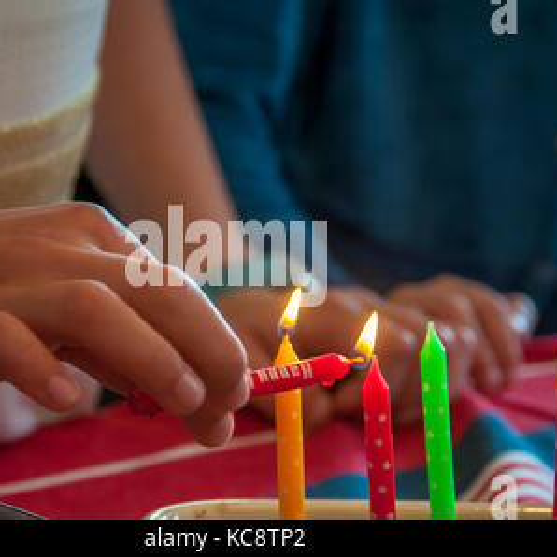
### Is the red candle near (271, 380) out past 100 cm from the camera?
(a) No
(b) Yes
(a)

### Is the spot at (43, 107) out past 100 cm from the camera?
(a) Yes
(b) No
(b)

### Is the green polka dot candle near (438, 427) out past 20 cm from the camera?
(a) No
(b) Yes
(b)

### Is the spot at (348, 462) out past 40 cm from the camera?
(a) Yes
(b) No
(a)

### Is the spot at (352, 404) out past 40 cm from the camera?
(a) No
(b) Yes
(b)

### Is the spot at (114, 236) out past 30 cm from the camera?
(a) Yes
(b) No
(a)

